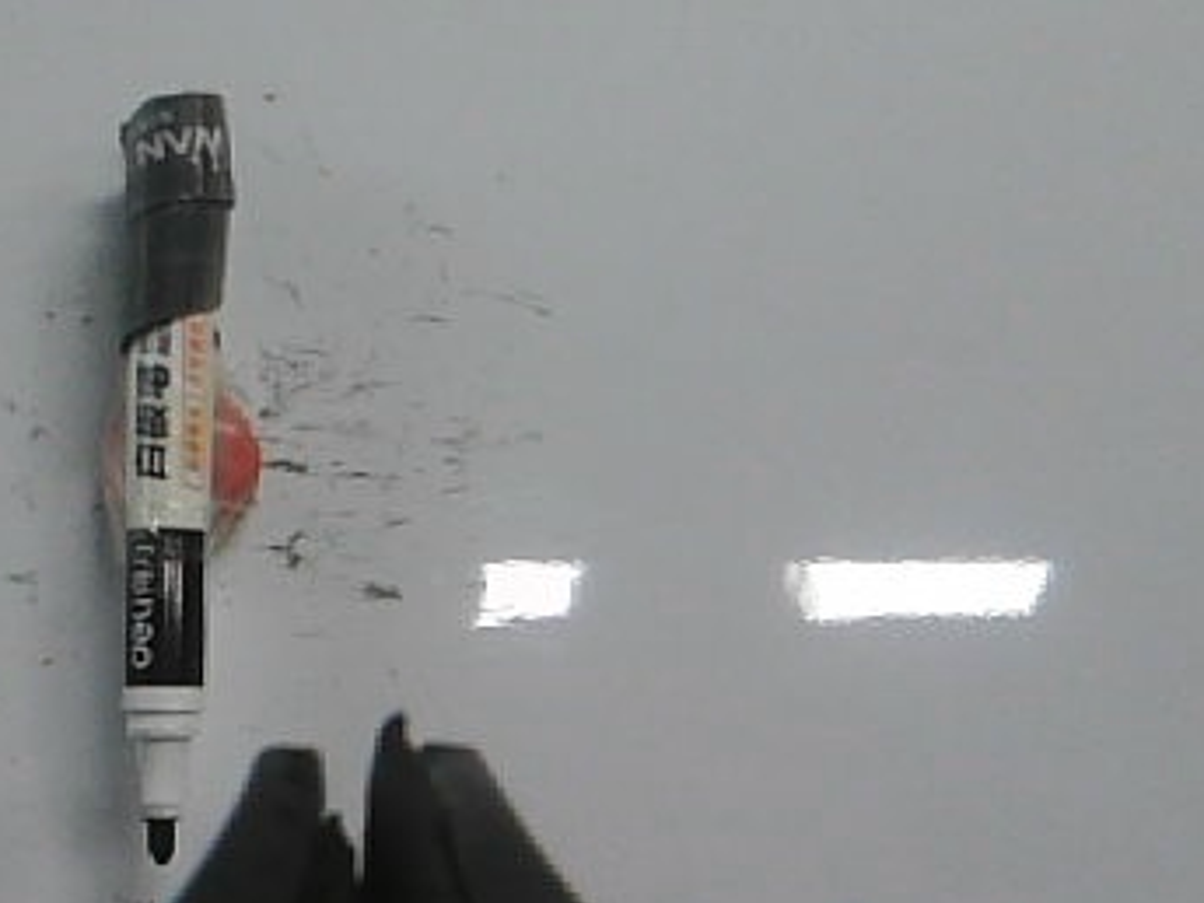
(1) Work out how long the marker is. Roughly is fine.
Solution: about 13 centimetres
(2) The marker — depth? Roughly is fine.
Solution: about 31 centimetres
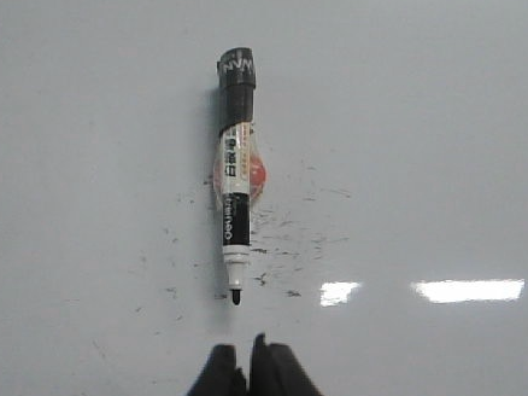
(3) Work out how long the black cap at pixel (235, 68) is. Roughly is fine.
Solution: about 4 centimetres
(4) The black cap at pixel (235, 68) — depth? Roughly is fine.
Solution: about 32 centimetres
